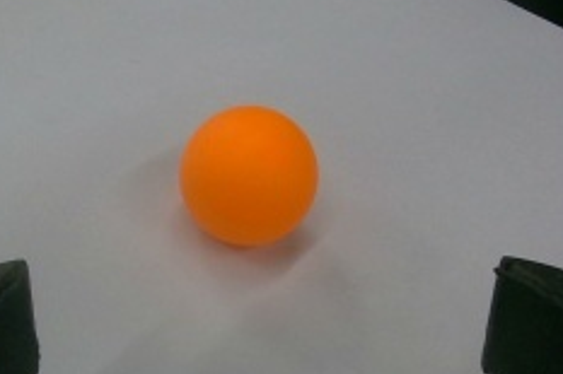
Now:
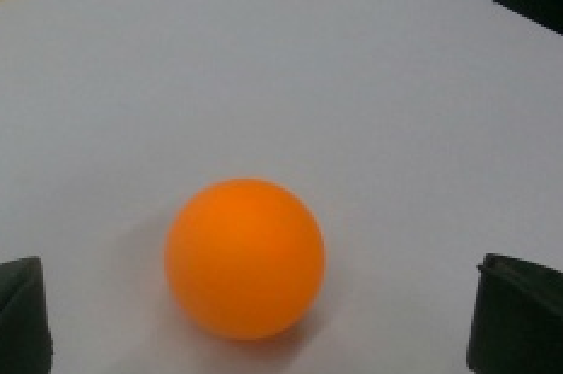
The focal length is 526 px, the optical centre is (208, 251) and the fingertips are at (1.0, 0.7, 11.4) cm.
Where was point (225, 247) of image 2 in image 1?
[232, 161]
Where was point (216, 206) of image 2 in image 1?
[224, 128]
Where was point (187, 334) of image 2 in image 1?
[196, 247]
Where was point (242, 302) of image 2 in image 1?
[247, 208]
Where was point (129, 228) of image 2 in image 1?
[142, 164]
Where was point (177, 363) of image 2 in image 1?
[189, 270]
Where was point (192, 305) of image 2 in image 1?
[202, 216]
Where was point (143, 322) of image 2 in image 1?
[158, 239]
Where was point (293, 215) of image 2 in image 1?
[290, 136]
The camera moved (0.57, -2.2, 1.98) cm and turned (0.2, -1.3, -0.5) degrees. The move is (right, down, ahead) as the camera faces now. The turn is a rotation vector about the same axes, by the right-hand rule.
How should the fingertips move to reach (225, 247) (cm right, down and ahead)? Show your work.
Match in image 1: (232, 161)
Lens distortion: small
With the camera's turn undone = (232, 161) rotated by (-0.2, 1.3, 0.5) degrees = (245, 163)
Shift in y = 163 - 247 = -84 px
Pixels from centre = 163 - 251 = -88 px
Depth = (focal length * move down - pixels from centre * move ahead) / shift = (526 * (-2.2) - (-88) * 1.98) / (-84) = (-1157.2 - (-174.24)) / (-84) = -982.96 / (-84) = 11.7 cm
Right of the camera = (x - centre x) * depth / focal length = (225 - 208) * 11.7 / 526 = 0.4 cm
Down from the camera = (y - centre y) * depth / focal length = (247 - 251) * 11.7 / 526 = -0.1 cm
Offset = (right, down, depth) - fingertips = (0.4, -0.1, 11.7) - (1.0, 0.7, 11.4) = (-0.6, -0.8, 0.3) cm
Between the fingers? maybe
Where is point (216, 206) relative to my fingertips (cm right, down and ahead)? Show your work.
Match in image 1: (224, 128)
Lens distortion: small
With the camera's turn undone = (224, 128) rotated by (-0.2, 1.3, 0.5) degrees = (237, 130)
Shift in y = 130 - 206 = -76 px
Pixels from centre = 130 - 251 = -121 px
Depth = (focal length * move down - pixels from centre * move ahead) / shift = (526 * (-2.2) - (-121) * 1.98) / (-76) = (-1157.2 - (-239.58)) / (-76) = -917.62 / (-76) = 12.1 cm
Right of the camera = (x - centre x) * depth / focal length = (216 - 208) * 12.1 / 526 = 0.2 cm
Down from the camera = (y - centre y) * depth / focal length = (206 - 251) * 12.1 / 526 = -1.0 cm
Offset = (right, down, depth) - fingertips = (0.2, -1.0, 12.1) - (1.0, 0.7, 11.4) = (-0.8, -1.7, 0.7) cm
Between the fingers? maybe
